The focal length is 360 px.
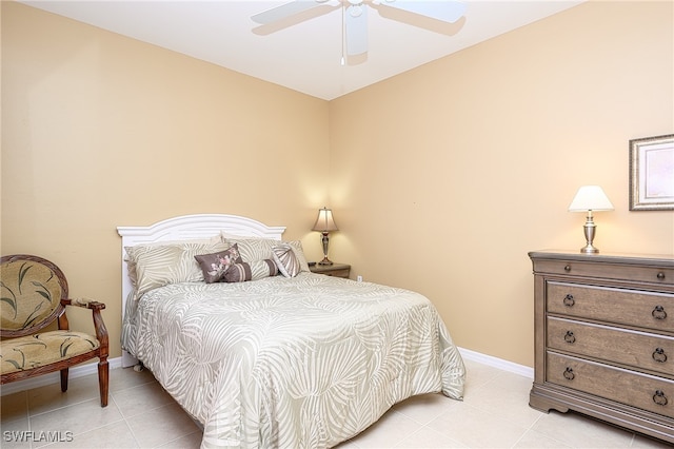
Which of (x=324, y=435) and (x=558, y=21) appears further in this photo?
(x=558, y=21)

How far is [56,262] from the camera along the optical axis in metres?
2.71

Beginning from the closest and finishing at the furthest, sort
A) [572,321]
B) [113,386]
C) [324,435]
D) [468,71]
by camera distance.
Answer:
[324,435] < [572,321] < [113,386] < [468,71]

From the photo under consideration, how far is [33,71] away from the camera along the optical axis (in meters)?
2.62

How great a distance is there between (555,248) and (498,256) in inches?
17.1

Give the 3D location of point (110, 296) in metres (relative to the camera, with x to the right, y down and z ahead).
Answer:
(-1.87, 0.59, 2.95)

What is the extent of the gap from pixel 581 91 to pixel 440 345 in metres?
2.05

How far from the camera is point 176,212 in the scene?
130 inches

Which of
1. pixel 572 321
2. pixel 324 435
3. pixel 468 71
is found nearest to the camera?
pixel 324 435

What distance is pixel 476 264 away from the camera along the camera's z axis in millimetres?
3119

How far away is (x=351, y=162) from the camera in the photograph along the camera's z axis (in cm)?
426

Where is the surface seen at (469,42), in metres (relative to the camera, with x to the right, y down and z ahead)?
(1.14, -1.56, 3.08)

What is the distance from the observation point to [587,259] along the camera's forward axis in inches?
82.7

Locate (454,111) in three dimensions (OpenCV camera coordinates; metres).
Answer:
(1.07, -1.03, 3.26)

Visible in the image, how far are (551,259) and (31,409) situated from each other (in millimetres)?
3430

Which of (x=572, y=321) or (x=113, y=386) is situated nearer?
(x=572, y=321)

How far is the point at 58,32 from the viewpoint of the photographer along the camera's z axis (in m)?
2.72

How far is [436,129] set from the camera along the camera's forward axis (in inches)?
134

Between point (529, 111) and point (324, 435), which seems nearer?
point (324, 435)

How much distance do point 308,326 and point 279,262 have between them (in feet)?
4.78

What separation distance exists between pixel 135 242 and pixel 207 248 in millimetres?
596

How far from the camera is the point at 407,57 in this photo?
132 inches

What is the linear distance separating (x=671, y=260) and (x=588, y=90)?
1.33 m
